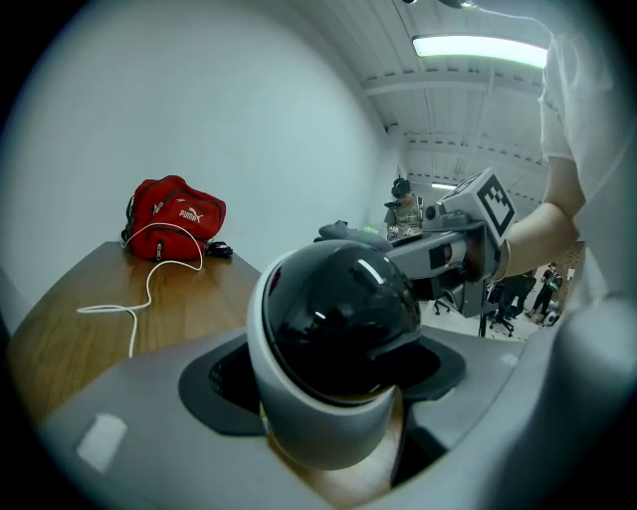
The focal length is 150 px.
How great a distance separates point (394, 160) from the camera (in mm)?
2043

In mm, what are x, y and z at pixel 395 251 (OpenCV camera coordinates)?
(68, -1, 131)

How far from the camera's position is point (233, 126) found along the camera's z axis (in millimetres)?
583

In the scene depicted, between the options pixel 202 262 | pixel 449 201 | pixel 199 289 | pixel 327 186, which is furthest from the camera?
pixel 327 186

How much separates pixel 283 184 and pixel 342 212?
80.3 centimetres

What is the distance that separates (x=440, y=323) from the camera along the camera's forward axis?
1858 millimetres

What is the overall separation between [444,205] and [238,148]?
3.065 ft

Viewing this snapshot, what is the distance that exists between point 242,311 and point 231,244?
2.149 feet

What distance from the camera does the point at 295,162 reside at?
0.963 m

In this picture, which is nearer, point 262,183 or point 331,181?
point 262,183

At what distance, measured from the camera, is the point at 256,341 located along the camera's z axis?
0.077m

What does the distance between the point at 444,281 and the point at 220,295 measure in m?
0.411

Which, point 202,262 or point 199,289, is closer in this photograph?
point 199,289

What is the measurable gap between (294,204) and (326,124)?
796 millimetres

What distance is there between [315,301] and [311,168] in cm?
122.2

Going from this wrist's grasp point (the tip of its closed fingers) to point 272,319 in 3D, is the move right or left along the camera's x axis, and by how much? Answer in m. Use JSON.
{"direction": "left", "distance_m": 0.038}

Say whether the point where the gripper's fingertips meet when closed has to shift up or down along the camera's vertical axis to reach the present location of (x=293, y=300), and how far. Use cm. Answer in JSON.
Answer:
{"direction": "up", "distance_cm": 2.5}

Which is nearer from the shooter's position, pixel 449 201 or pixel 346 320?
pixel 346 320

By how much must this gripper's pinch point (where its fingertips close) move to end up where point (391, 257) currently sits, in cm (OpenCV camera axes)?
(5.3, -4.9, 1.6)

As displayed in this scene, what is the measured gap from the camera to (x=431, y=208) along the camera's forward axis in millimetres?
164

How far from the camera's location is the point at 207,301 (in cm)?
26.1

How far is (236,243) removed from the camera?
80.9cm

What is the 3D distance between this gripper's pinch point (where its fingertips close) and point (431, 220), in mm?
170

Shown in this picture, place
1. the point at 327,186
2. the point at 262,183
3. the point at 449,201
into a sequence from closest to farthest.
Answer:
the point at 449,201, the point at 262,183, the point at 327,186

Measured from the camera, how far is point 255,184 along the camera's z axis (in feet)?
2.626

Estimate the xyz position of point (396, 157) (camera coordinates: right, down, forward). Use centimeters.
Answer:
(119.2, -152.5, 202.8)

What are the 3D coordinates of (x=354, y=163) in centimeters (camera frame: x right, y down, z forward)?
(36.8, -100.2, 152.5)
